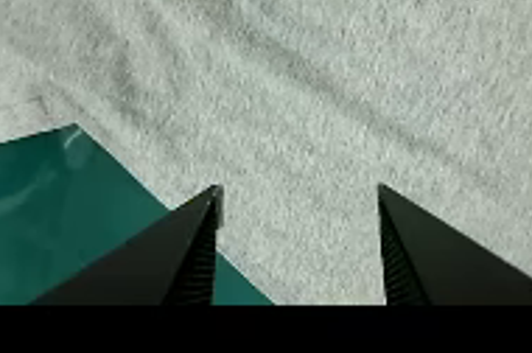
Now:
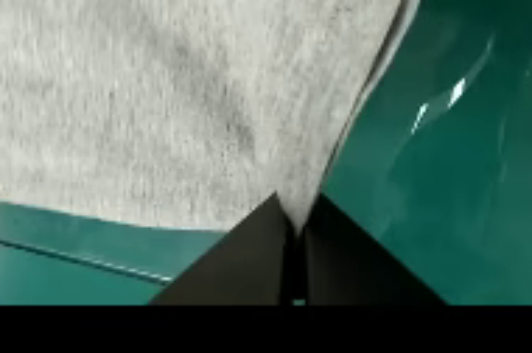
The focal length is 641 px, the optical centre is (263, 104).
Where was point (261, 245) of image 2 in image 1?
on the gripper
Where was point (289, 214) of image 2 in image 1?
on the gripper
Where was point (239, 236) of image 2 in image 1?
on the gripper
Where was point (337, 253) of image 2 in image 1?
on the gripper
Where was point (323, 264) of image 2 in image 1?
on the gripper
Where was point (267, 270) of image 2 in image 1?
on the gripper
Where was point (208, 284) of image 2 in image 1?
on the gripper
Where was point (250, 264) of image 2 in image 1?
on the gripper
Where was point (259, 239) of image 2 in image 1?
on the gripper
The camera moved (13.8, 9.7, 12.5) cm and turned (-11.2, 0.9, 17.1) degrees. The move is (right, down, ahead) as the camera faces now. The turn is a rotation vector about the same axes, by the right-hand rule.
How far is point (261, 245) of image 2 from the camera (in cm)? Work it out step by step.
In image 1: it moves with the camera, so can't triangulate
Depth ≈ 12.8 cm
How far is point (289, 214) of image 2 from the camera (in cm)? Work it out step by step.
In image 1: it moves with the camera, so can't triangulate
Depth ≈ 14.7 cm
